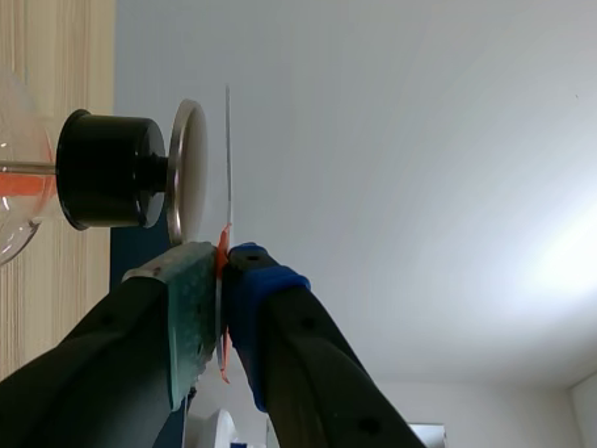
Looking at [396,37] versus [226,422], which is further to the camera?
[226,422]

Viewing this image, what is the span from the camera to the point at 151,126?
16.6cm

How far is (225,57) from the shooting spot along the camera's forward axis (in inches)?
42.78

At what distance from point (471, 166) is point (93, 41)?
110.3 centimetres

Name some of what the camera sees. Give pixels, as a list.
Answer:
- paddle [227,155]

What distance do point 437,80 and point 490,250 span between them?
0.748 meters

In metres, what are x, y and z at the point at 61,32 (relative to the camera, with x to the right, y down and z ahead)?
(-0.193, -0.156, 0.412)

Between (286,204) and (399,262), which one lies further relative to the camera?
(399,262)

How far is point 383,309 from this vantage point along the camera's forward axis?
6.720 ft

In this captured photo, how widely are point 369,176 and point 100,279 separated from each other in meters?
0.987

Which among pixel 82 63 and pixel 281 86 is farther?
pixel 281 86

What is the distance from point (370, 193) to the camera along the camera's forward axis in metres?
1.466

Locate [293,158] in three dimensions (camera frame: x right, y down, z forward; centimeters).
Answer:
(-1.5, -16.9, 134.5)

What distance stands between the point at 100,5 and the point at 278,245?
1207mm

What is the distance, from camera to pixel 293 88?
1164mm

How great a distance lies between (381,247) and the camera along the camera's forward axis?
1.692 m

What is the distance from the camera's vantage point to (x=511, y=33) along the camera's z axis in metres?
1.062

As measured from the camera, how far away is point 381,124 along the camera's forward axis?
1.256m
